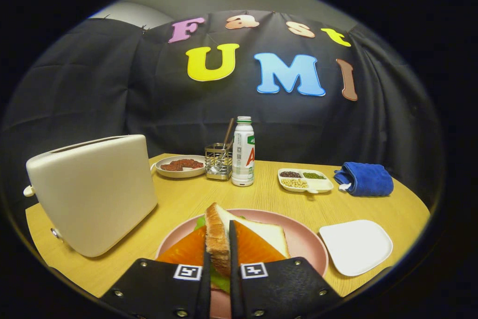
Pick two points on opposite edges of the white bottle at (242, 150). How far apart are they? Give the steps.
True span: about 5.8 cm
Endpoints: (232, 150), (254, 151)
Span in pixels = sqrt((254 - 232)^2 + (151 - 150)^2) = 22 px
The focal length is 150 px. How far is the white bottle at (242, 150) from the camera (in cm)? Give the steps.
Distance = focal length * true span / span in pixels = 150 * 5.8 / 22 = 39.5 cm
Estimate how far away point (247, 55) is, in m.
0.608
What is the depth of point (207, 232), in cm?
12.0
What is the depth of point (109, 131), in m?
0.749
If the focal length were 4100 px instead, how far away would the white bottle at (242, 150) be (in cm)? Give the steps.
Distance = focal length * true span / span in pixels = 4100 * 5.8 / 22 = 1080.9 cm
